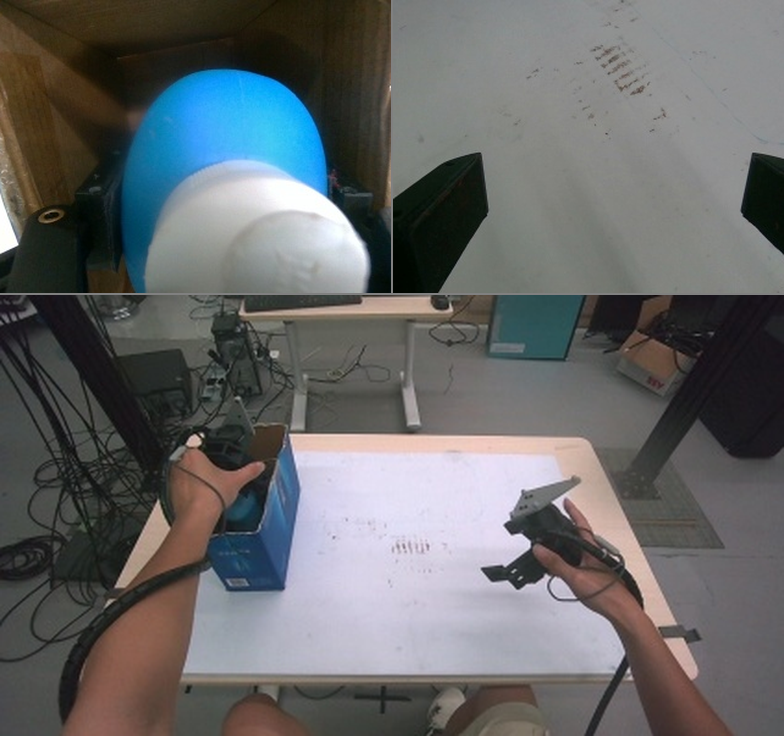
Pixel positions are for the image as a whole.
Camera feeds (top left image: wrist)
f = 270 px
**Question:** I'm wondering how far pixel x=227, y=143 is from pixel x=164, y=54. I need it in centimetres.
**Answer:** 16.2 centimetres

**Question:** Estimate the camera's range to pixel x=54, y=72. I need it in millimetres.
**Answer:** 89 millimetres

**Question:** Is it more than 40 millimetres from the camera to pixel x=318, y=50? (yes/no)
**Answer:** Yes

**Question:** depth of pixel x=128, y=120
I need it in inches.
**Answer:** 8.5 inches

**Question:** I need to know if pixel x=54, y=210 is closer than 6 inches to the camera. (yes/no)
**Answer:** Yes

